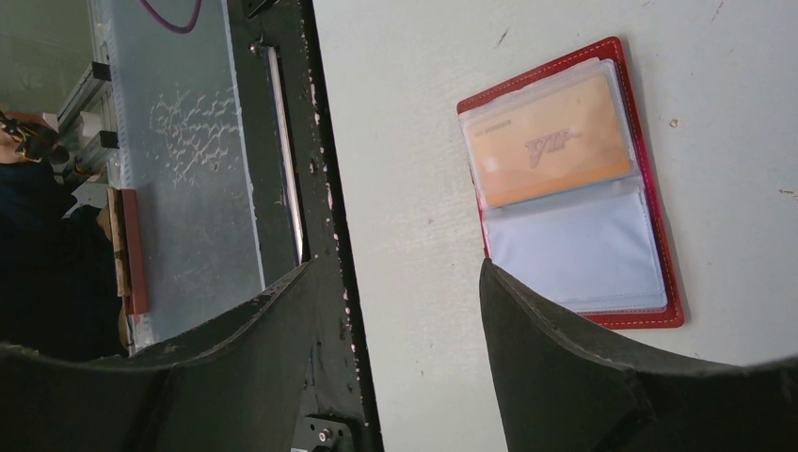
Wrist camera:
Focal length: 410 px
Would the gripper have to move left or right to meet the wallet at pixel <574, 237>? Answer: For the wallet at pixel <574, 237>, it's right.
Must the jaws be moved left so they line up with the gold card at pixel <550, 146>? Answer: No.
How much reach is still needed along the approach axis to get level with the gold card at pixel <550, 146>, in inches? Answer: Approx. 4.1 in.
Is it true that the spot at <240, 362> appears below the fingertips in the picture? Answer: Yes.
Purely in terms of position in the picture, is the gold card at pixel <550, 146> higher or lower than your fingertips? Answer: In the picture, the gold card at pixel <550, 146> appears higher than the fingertips.
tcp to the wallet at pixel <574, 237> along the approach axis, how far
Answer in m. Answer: Still 0.061 m.
